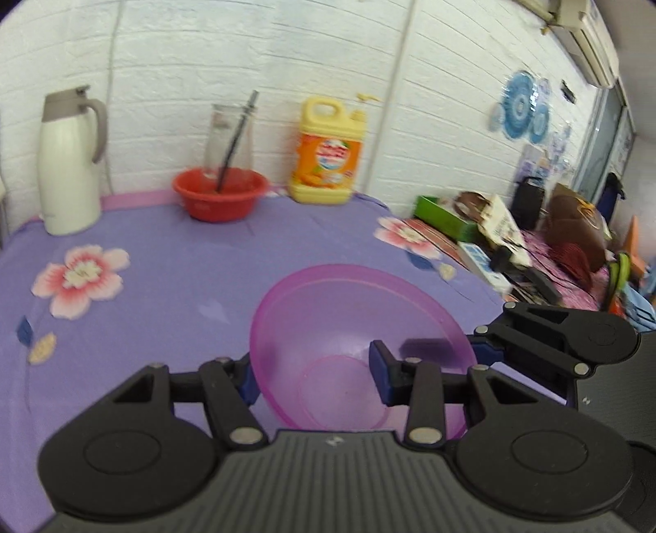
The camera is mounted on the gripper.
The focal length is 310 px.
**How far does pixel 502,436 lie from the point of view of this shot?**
5.4 cm

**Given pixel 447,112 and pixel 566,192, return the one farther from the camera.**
Pixel 566,192

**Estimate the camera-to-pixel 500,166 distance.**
111.0 cm

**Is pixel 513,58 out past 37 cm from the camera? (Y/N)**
Y

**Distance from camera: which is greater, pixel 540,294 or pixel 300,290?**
Pixel 540,294

